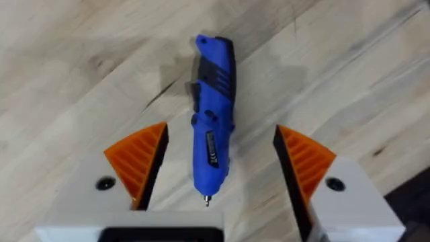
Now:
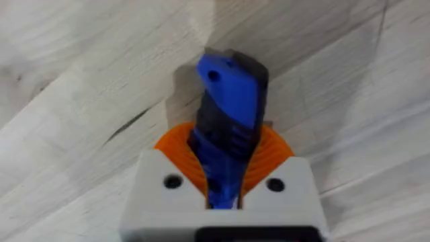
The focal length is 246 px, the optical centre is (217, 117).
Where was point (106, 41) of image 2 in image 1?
[153, 40]
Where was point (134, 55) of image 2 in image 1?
[168, 47]
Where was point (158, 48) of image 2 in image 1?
[182, 43]
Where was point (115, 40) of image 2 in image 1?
[158, 39]
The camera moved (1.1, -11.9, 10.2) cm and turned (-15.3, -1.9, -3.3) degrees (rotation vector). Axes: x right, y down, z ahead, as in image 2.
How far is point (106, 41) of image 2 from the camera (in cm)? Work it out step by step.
Match in image 1: (153, 40)
Lens distortion: small
With the camera's turn undone = (153, 40) rotated by (15.3, 1.9, 3.3) degrees = (161, -44)
Parallax in y = -44 − 41 = -85 px
Pixels from centre = -44 − 117 = -161 px
Depth = (focal length × move down − pixels from centre × move ahead) ÷ parallax = (246 × (-11.9) − (-161) × 10.2) ÷ (-85) = (-2927.4 − (-1642.2)) ÷ (-85) = -1285.2 ÷ (-85) = 15.1 cm
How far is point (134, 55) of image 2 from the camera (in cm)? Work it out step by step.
Match in image 1: (168, 47)
Lens distortion: small
With the camera's turn undone = (168, 47) rotated by (15.3, 1.9, 3.3) degrees = (178, -34)
Parallax in y = -34 − 55 = -89 px
Pixels from centre = -34 − 117 = -151 px
Depth = (focal length × move down − pixels from centre × move ahead) ÷ parallax = (246 × (-11.9) − (-151) × 10.2) ÷ (-89) = (-2927.4 − (-1540.2)) ÷ (-89) = -1387.2 ÷ (-89) = 15.6 cm
